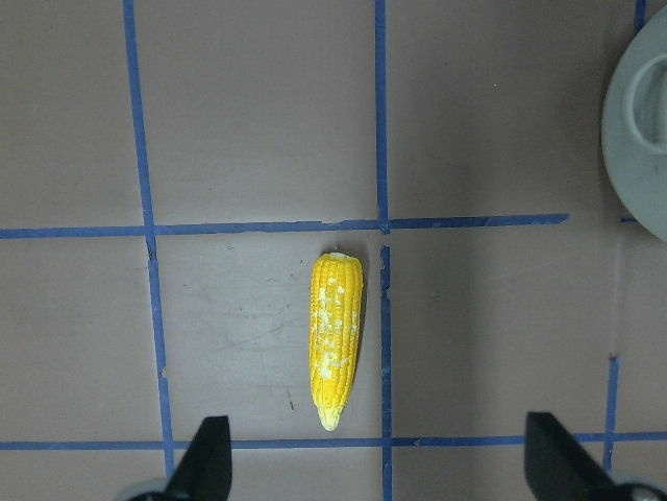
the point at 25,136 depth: 47.1 cm
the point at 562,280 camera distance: 48.6 cm
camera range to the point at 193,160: 47.2 cm
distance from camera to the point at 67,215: 48.3 cm
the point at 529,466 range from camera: 14.2 cm
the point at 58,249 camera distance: 48.9 cm
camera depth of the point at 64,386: 51.4 cm
